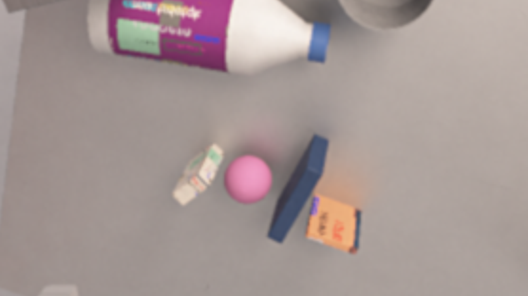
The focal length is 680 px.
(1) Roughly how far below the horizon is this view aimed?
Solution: 60 degrees
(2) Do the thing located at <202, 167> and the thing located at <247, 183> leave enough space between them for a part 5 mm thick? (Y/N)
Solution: Y
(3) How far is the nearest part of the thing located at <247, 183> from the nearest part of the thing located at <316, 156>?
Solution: 14 mm
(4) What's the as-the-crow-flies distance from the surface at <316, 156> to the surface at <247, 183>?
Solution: 65 mm
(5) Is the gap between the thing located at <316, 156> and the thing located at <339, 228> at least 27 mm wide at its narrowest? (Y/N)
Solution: N
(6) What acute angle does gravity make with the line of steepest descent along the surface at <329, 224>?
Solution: 0 degrees
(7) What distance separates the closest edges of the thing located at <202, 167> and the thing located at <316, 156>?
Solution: 64 mm
